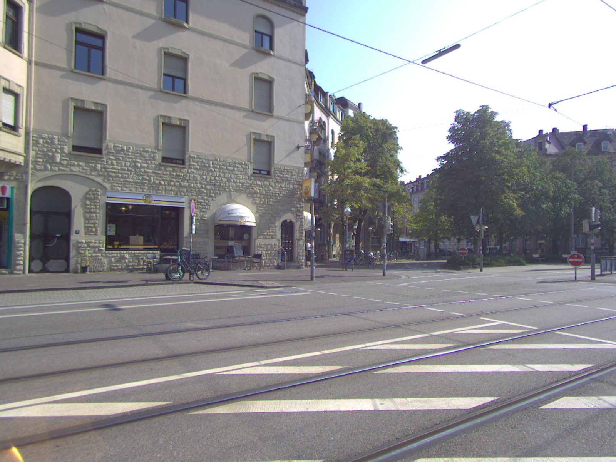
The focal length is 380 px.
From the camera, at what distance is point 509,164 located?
32516 millimetres

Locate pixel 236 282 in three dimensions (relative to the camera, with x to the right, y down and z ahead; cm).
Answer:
(-280, 195, 1469)

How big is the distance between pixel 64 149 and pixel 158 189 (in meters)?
4.17

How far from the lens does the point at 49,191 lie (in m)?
15.7

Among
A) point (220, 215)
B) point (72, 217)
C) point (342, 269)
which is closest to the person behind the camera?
point (72, 217)

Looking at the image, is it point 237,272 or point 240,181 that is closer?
point 237,272

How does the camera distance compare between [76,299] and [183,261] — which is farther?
[183,261]

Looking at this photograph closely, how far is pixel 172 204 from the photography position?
62.8 ft

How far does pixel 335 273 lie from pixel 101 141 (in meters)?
12.4

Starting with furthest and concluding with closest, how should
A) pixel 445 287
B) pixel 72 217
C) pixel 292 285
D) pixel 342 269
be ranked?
1. pixel 342 269
2. pixel 72 217
3. pixel 292 285
4. pixel 445 287

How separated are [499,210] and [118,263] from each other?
30.2 metres

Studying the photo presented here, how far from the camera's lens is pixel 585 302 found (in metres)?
10.3

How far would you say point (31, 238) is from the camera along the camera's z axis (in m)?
15.3

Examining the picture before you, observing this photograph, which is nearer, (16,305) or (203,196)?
(16,305)

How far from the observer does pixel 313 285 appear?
14400mm

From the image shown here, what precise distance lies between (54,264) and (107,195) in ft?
11.8

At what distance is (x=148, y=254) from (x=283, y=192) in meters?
8.35

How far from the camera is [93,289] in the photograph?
12205 mm

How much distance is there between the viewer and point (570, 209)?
43582 mm

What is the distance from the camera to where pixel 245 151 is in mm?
20925

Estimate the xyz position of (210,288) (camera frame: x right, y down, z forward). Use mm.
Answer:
(-3515, 1974, 13427)

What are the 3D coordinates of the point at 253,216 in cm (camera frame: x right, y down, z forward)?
(-310, -79, 2106)

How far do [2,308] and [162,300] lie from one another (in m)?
3.66
